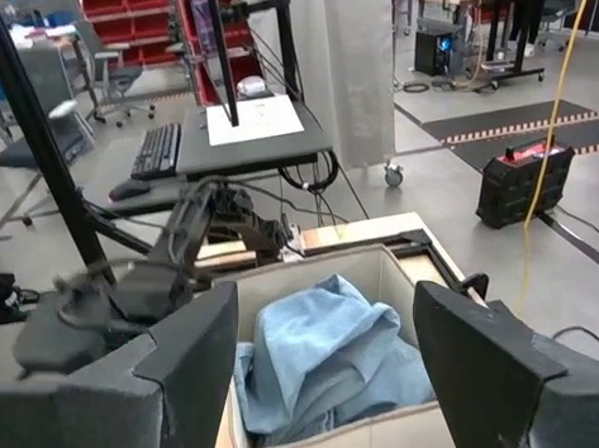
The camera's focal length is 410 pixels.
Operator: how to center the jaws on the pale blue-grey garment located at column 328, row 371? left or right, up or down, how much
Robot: Right: 41 millimetres, down: 280 millimetres
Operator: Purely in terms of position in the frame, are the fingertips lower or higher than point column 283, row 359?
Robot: Higher
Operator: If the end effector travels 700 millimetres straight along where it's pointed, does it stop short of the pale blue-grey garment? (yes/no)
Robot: No
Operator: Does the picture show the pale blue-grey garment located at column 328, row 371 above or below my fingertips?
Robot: Below
